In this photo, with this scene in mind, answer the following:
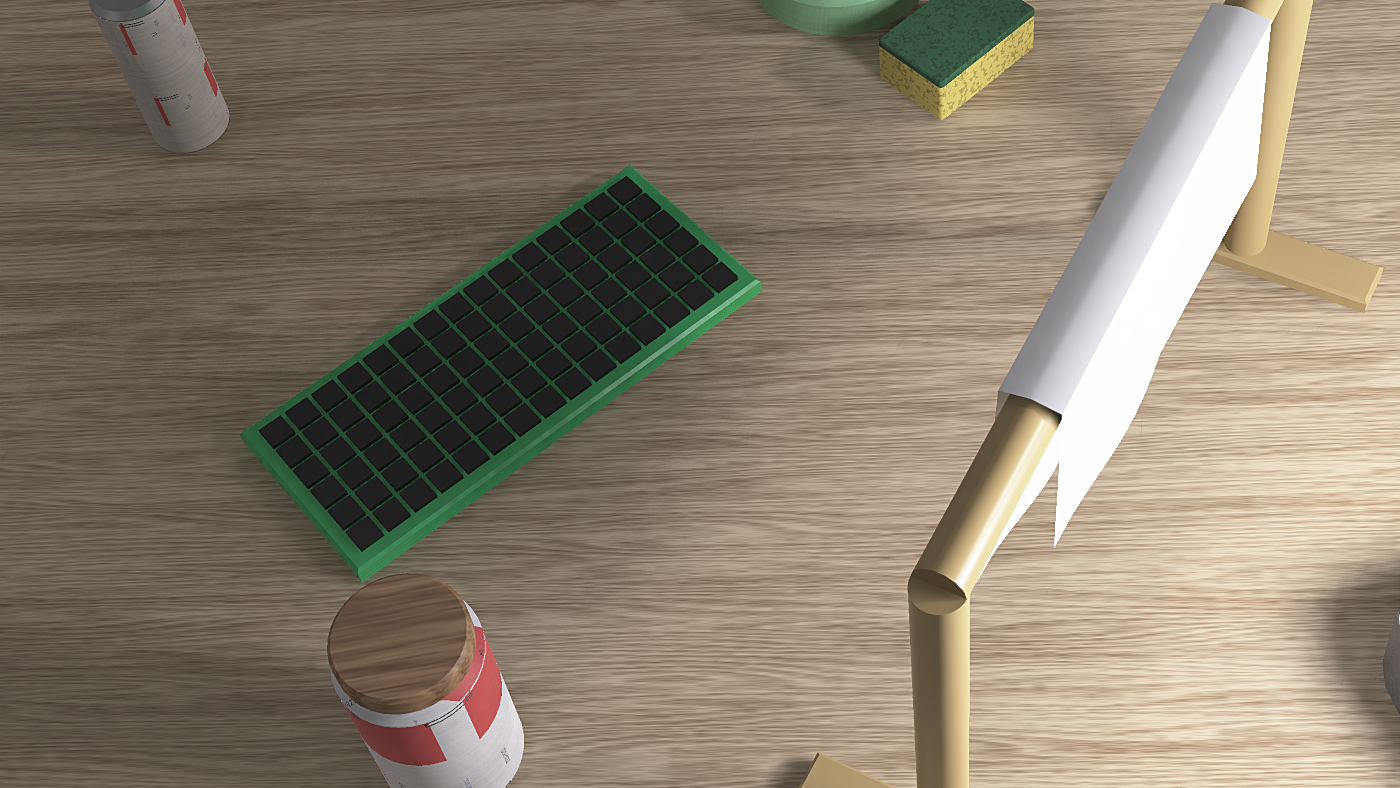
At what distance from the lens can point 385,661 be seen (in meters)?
1.010

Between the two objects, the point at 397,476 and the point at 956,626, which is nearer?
the point at 956,626

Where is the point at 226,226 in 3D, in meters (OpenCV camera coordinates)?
(-0.309, -0.109, 1.358)

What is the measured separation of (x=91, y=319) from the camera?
4.350 feet

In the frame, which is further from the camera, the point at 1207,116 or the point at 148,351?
the point at 148,351

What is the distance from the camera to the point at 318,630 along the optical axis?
1.181m

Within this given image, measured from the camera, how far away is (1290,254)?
124.1 cm

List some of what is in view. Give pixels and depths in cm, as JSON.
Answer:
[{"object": "sponge", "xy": [954, 50], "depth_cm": 132.6}, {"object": "jar", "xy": [424, 686], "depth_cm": 100.0}]

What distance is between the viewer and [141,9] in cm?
128.8

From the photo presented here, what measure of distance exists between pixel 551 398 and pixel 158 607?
0.843 ft

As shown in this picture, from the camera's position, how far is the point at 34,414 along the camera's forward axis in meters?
1.288

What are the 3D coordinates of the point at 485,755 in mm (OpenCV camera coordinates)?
(-110, 186, 1069)

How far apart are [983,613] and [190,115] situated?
61.8 cm

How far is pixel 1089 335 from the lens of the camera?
34.86 inches

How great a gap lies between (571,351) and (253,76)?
0.350m

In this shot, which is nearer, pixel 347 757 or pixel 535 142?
pixel 347 757

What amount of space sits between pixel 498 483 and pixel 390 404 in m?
0.084

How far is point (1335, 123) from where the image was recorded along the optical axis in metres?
1.309
